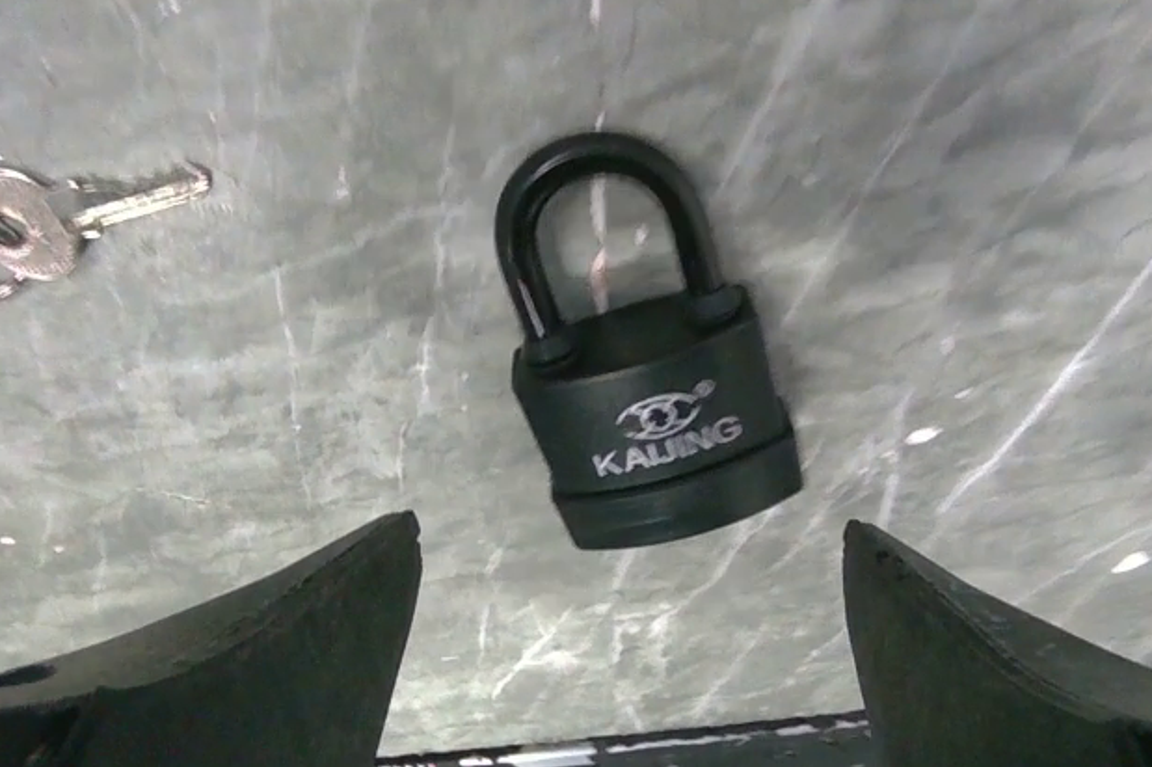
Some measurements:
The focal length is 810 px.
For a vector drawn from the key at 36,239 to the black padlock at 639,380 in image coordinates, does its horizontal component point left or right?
Right.
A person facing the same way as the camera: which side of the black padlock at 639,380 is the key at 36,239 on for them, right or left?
Left.
